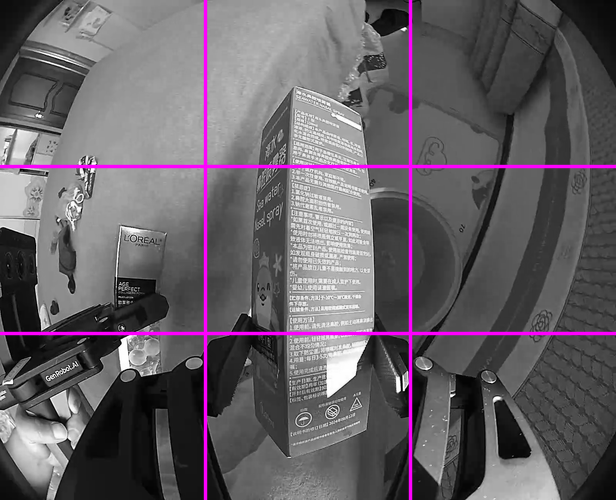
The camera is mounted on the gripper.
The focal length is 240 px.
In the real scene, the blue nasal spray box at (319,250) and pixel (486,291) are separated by 19 in, point to point.
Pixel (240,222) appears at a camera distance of 13 in.
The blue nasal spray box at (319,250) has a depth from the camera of 4 in.
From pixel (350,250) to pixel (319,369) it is 2 in.
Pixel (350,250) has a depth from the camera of 4 in.
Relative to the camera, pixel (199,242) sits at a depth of 11 in.
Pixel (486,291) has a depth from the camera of 16 in.
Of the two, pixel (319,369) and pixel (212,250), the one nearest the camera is pixel (319,369).
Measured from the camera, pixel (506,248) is 15 in away.
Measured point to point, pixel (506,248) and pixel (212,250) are 22 in apart.
